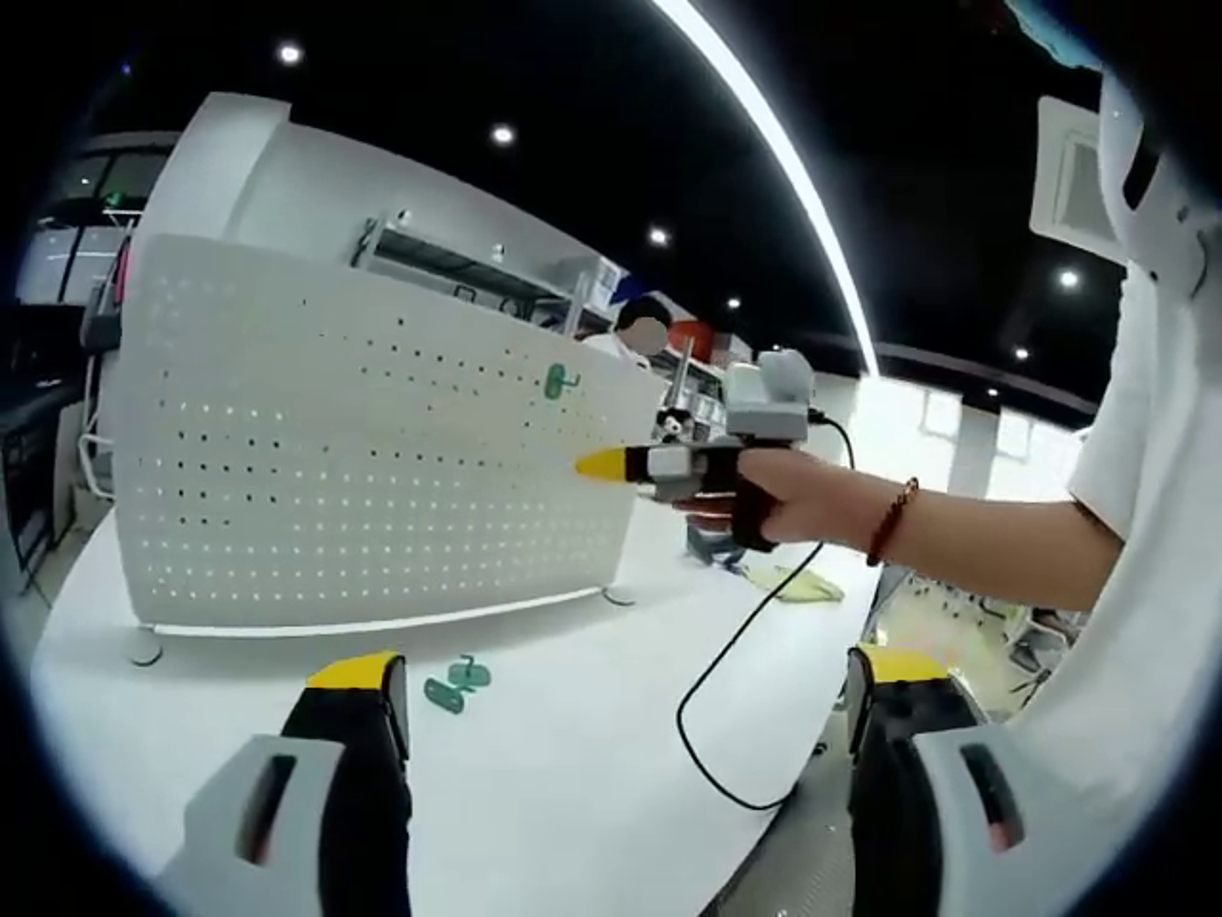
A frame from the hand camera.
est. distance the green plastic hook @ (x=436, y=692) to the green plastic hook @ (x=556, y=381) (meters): 0.376
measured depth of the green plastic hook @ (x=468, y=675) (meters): 0.350
